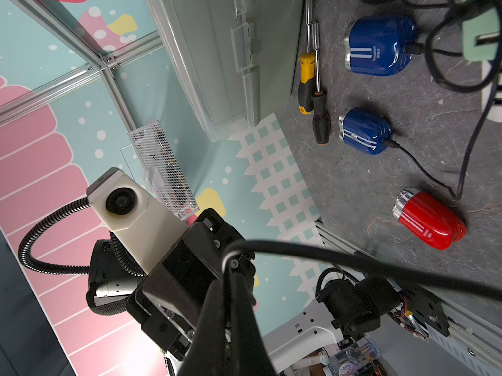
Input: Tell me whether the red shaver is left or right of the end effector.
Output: right
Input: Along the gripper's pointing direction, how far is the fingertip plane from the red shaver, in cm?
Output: 16.3 cm
